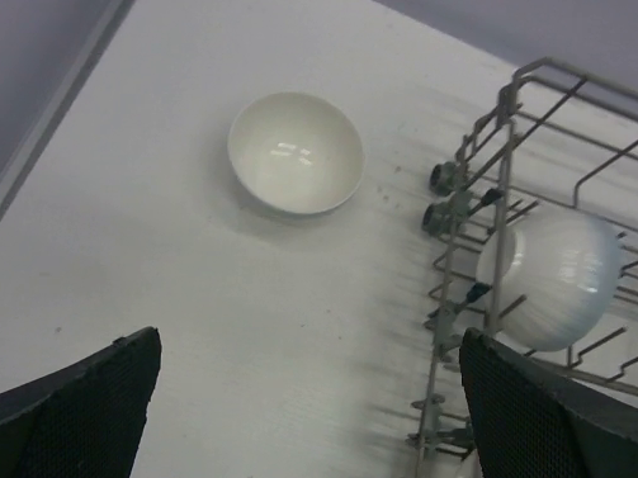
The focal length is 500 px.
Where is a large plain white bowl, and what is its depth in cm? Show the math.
Position in the image: (293, 146)
Edge pixels: (228, 154), (363, 154)
Apparent size = 363 - 228 = 135 px
Physical size ≈ 11.9 cm
Depth = focal length · physical size / apparent size = 500 · 11.9 / 135 = 44.1 cm
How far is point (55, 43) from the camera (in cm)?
46.9
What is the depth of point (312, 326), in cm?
44.0
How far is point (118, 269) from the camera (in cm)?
41.5
